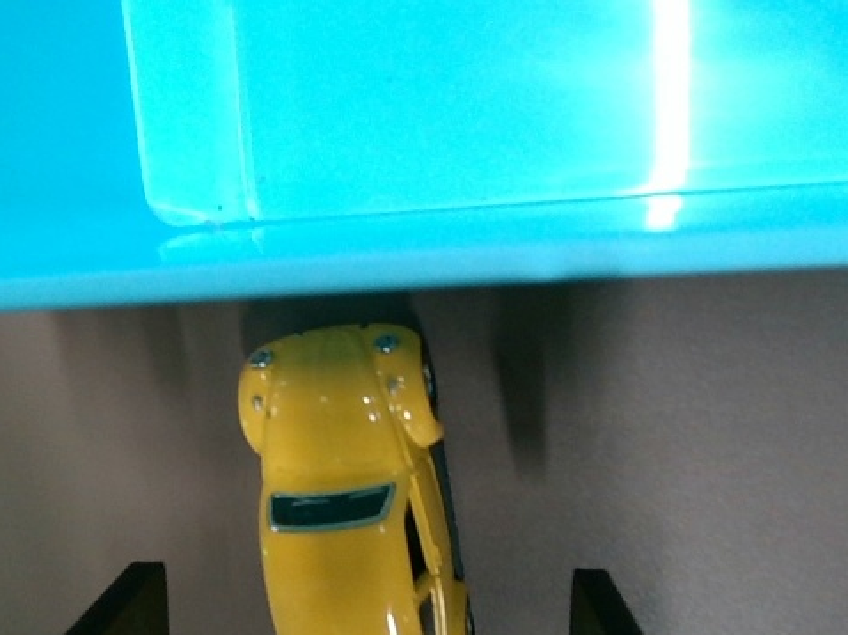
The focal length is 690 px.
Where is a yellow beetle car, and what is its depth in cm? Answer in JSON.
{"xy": [362, 568], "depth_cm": 15.4}
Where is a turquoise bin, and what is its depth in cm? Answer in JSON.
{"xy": [126, 107], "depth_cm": 17.2}
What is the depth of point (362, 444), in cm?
16.1
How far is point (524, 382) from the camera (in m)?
0.18
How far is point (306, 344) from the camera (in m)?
0.17
